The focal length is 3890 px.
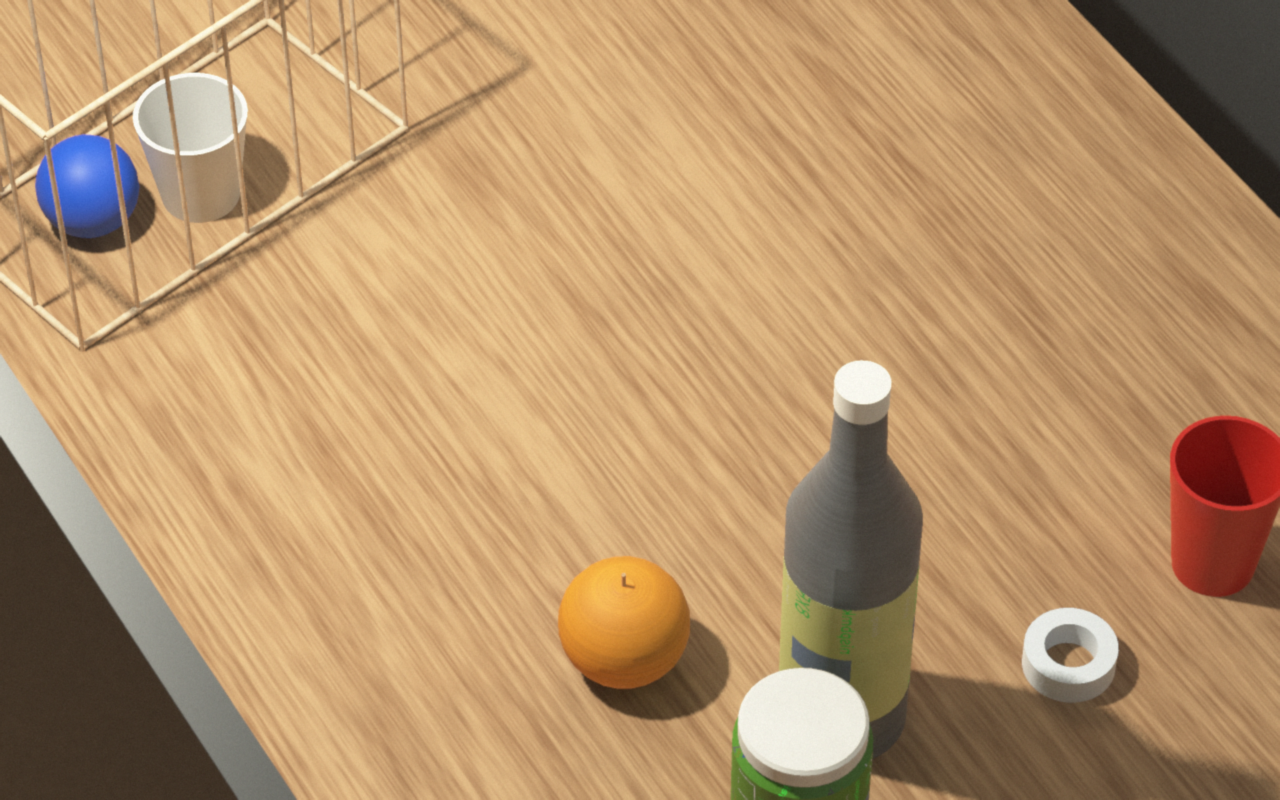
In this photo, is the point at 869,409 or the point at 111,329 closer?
the point at 869,409

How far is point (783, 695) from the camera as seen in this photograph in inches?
83.53

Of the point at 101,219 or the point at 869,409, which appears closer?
the point at 869,409

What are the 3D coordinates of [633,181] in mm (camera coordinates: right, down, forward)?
(-4, -144, 2562)

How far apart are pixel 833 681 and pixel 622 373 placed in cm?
38.8

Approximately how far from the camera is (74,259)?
99.16 inches

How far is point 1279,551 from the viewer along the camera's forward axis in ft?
7.754

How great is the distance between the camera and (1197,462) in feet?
7.622

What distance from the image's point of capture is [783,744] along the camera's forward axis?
2.101 metres

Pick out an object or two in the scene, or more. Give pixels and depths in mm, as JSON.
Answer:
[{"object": "cup", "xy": [196, 144], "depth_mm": 2555}]

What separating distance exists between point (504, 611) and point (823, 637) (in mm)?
245

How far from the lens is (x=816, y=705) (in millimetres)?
2117

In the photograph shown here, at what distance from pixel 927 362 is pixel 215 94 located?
49.4cm

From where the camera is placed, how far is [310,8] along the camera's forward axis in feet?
8.521

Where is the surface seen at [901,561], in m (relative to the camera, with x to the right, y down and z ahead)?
(0.143, 0.088, 2.130)

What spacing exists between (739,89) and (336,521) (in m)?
0.447

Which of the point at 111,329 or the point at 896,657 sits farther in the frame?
the point at 111,329

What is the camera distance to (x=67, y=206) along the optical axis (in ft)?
8.155
